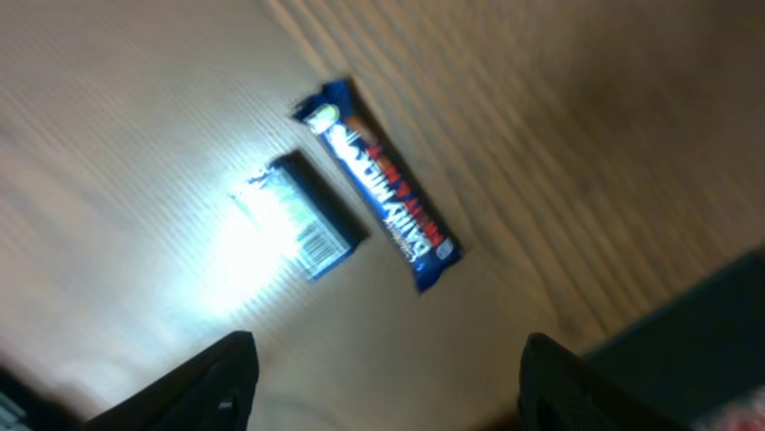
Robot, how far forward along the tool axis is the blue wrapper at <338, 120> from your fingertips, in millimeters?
Close to 159 mm.
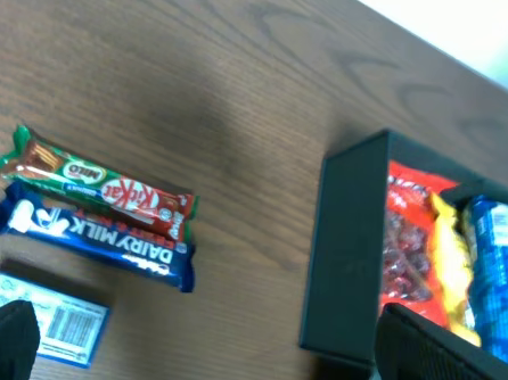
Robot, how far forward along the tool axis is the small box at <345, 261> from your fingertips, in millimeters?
Close to 167 mm.
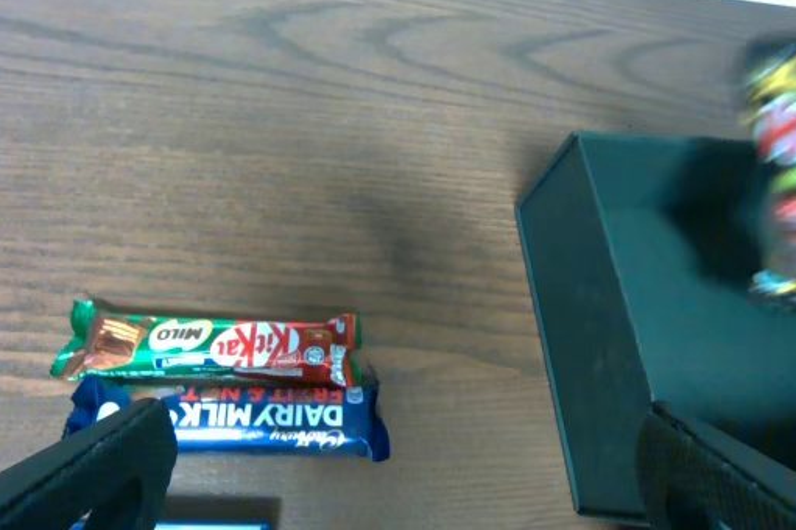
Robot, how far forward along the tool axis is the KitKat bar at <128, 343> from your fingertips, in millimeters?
Close to 118 mm.
